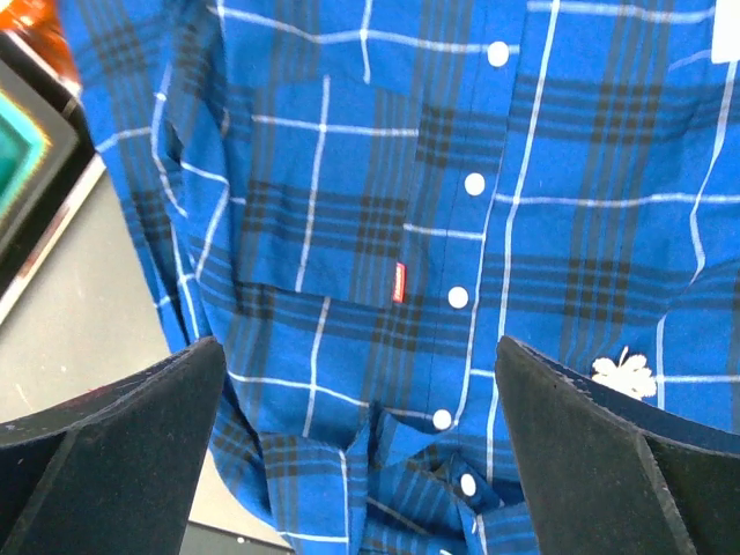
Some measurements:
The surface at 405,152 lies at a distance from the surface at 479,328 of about 12.9 cm.
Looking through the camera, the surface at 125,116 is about 33.7 cm away.
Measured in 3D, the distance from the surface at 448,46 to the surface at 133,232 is 26.2 cm.
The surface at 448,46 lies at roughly 30.2 cm from the camera.
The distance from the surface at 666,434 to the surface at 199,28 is 35.4 cm.
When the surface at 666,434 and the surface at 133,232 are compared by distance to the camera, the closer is the surface at 666,434.
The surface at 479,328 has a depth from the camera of 30.1 cm.
